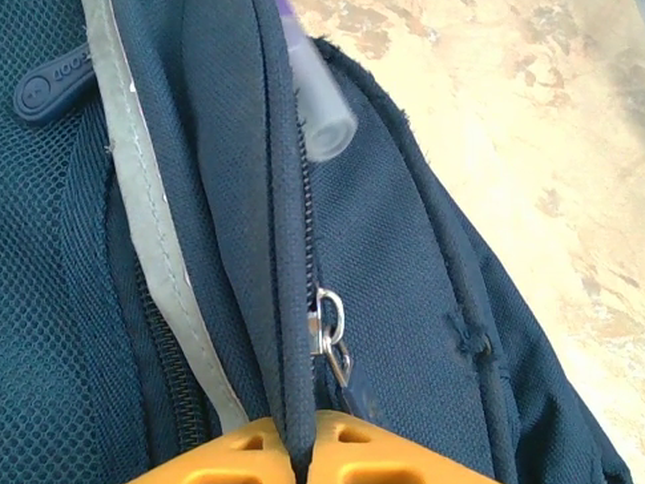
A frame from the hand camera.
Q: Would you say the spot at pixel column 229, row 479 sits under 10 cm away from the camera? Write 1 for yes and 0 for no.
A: 1
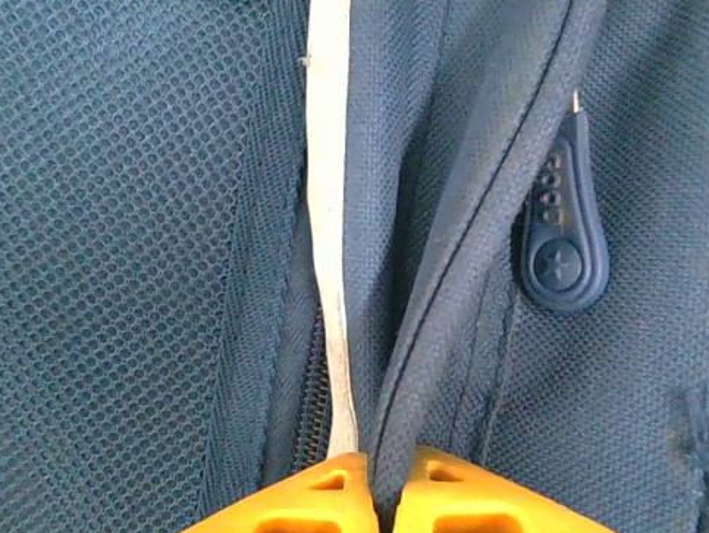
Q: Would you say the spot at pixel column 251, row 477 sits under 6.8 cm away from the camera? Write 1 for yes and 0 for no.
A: 0
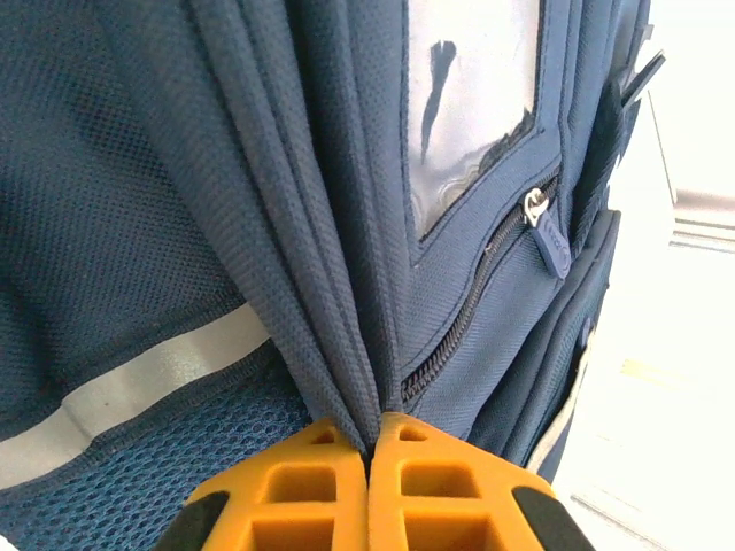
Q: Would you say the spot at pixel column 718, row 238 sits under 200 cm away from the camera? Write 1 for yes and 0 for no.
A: 1
